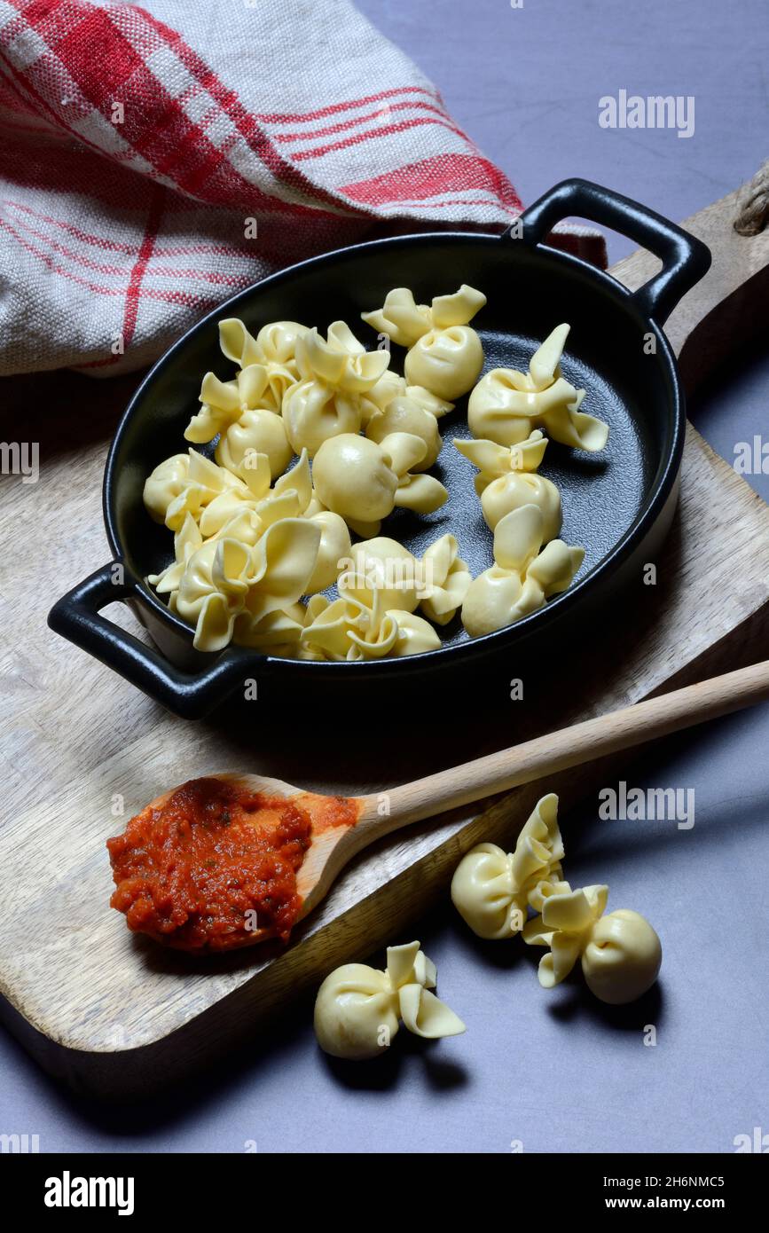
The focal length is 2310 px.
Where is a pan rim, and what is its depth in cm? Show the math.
Position in the image: (467, 645)
Edge pixels: (113, 552), (684, 413)
Size in pixels = √((684 − 113)² + (552 − 413)²) = 588 px
True size ≈ 18.8 cm
Distance = focal length × true size ÷ size in pixels = 2310 × 18.8 ÷ 588 = 73.9 cm
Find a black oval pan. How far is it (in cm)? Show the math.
Position in the image: (512, 333)
Edge pixels: (63, 634), (709, 264)
Size in pixels = √((709 − 63)² + (634 − 264)²) = 744 px
True size ≈ 25.9 cm
Distance = focal length × true size ÷ size in pixels = 2310 × 25.9 ÷ 744 = 80.4 cm
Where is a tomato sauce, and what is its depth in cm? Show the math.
Position in the image: (218, 865)
Edge pixels: (110, 901), (357, 815)
Size in pixels = √((357 − 110)² + (901 − 815)²) = 262 px
True size ≈ 8.2 cm
Distance = focal length × true size ÷ size in pixels = 2310 × 8.2 ÷ 262 = 72.3 cm
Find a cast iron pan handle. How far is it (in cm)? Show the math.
Position in the image: (135, 651)
Edge pixels: (63, 597), (221, 701)
Size in pixels = √((221 − 63)² + (701 − 597)²) = 189 px
True size ≈ 6.0 cm
Distance = focal length × true size ÷ size in pixels = 2310 × 6.0 ÷ 189 = 73.3 cm
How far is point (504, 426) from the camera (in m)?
0.793
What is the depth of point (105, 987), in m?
0.718
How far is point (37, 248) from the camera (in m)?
0.843
